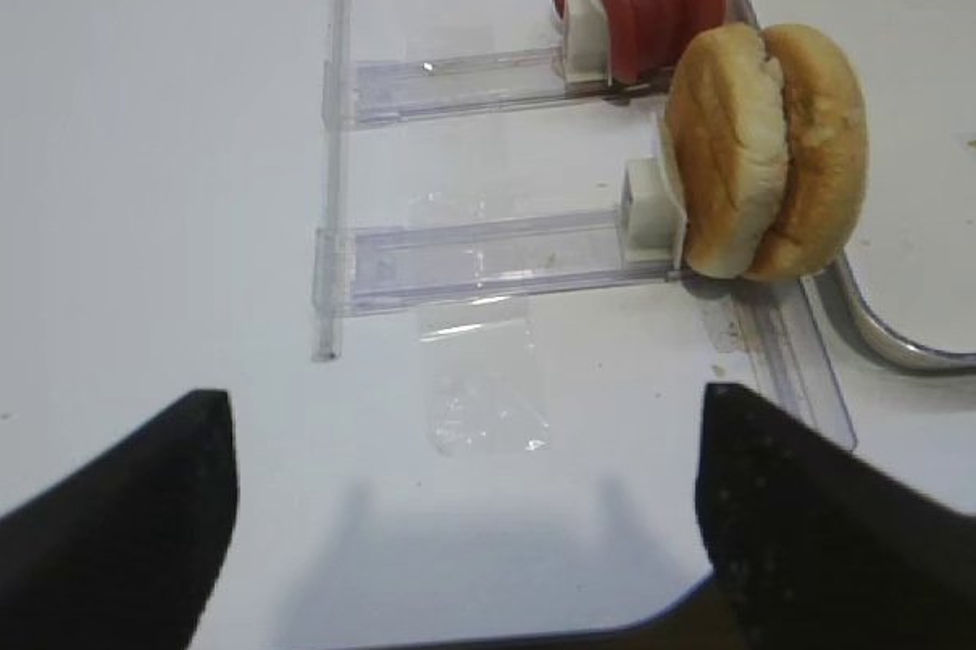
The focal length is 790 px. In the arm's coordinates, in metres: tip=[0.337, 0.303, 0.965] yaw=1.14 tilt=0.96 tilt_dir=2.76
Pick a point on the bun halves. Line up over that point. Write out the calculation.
Bun halves: at (768, 152)
Spot straight below the gripper: (495, 620)
Error right in the picture ≈ 0.089 m
Error up in the picture ≈ 0.117 m
Picture right, in the arm's axes = (cos(yaw), sin(yaw)) = (cos(1.14), sin(1.14)) = (0.418, 0.909)
Picture up, in the arm's axes = (-sin(yaw), cos(yaw)) = (-0.909, 0.418)
Move = error right × picture right + error up × picture up = 0.089 × (0.418, 0.909) + 0.117 × (-0.909, 0.418) = (-0.069, 0.130) m
Target = tip + move = (0.337, 0.303) + (-0.069, 0.130) = (0.268, 0.433) m
Distance to move = √((-0.069)² + 0.130²) = 0.147 m
Lined up already (within 0.02 m)? 0.147 ≥ 0.02, so no
